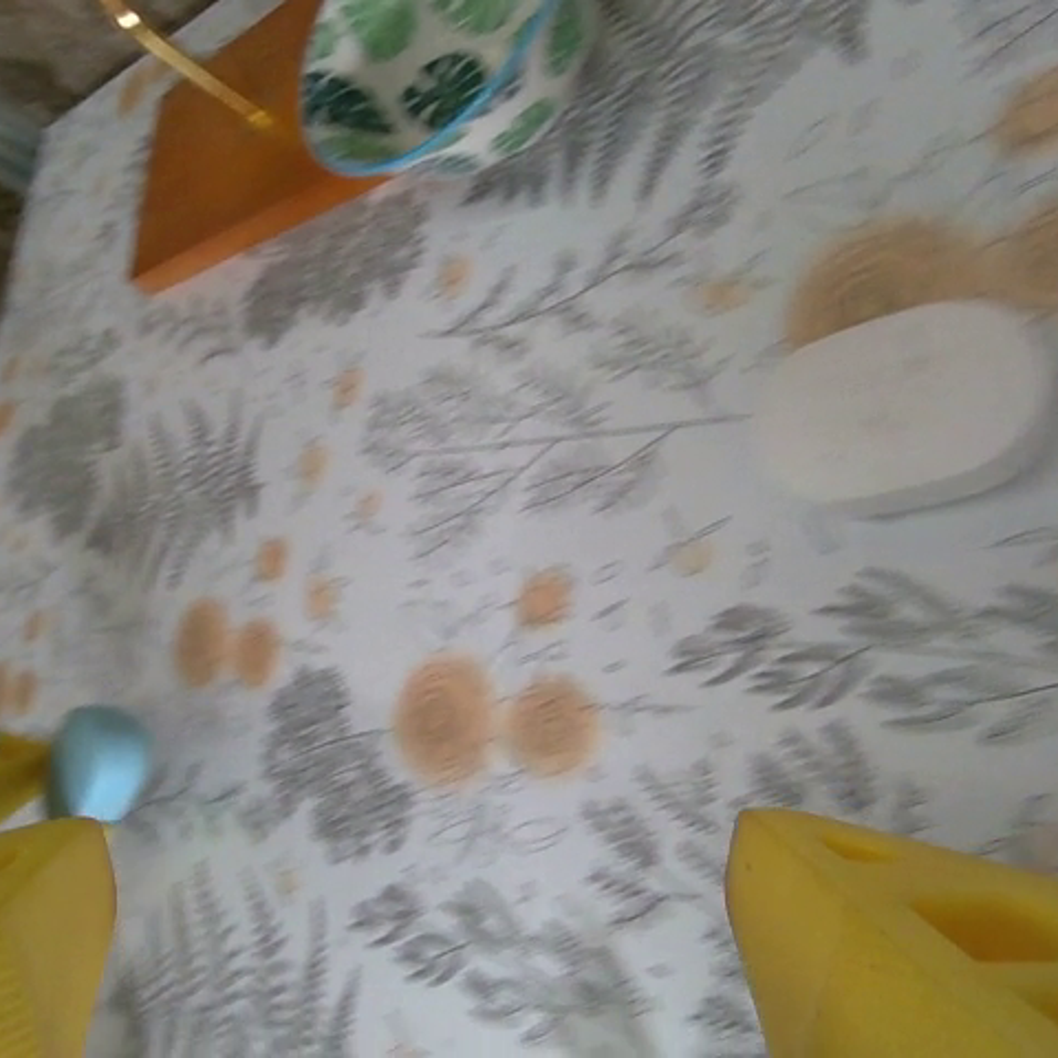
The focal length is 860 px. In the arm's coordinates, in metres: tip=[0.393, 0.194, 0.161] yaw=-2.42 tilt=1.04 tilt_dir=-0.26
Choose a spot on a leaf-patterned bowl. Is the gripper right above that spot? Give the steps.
Leaf-patterned bowl: at (450, 87)
Spot straight below the gripper: (859, 844)
Error right in the picture ~ -0.087 m
Error up in the picture ~ 0.275 m
Picture right, in the arm's axes = (cos(yaw), sin(yaw)) = (cos(-2.42), sin(-2.42)) = (-0.751, -0.661)
Picture up, in the arm's axes = (-sin(yaw), cos(yaw)) = (0.661, -0.751)
Move = error right * picture right + error up * picture up = -0.087 * (-0.751, -0.661) + 0.275 * (0.661, -0.751) = (0.247, -0.149) m
New position = tip + move = (0.393, 0.194) + (0.247, -0.149) = (0.640, 0.045) m
Distance to move = sqrt(0.247**2 + (-0.149)**2) = 0.288 m
Lined up (within 0.02 m)? 0.288 >= 0.02, so no
